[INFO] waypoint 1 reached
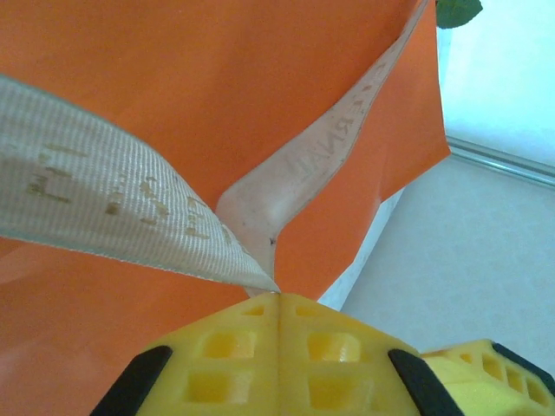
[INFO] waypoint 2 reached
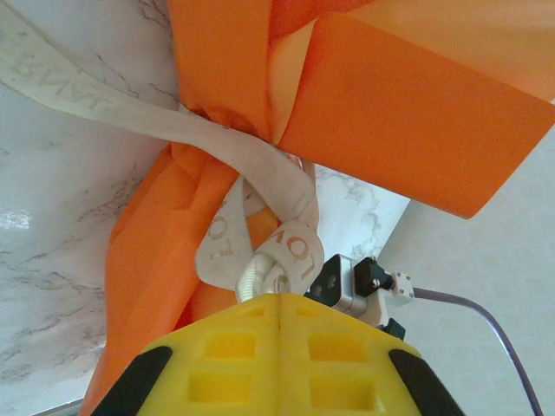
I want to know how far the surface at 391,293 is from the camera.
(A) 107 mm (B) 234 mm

(B)

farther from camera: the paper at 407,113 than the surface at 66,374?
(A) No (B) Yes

(A)

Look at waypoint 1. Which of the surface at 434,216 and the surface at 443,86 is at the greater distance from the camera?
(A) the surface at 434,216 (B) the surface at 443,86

(A)

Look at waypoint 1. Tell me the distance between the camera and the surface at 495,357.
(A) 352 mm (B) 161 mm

(B)

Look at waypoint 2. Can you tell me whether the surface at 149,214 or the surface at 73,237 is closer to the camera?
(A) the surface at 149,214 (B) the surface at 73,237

(A)

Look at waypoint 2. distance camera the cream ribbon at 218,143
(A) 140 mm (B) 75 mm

(A)

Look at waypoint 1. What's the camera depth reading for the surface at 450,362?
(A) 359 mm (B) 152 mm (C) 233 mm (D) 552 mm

(B)

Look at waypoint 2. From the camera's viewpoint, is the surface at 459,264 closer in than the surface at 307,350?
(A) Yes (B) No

(B)

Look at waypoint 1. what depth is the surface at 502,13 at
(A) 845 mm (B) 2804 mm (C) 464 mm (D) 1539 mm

(C)

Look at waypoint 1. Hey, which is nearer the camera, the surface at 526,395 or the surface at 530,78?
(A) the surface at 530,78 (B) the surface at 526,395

(B)

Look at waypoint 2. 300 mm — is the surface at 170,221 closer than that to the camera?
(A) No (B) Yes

(B)

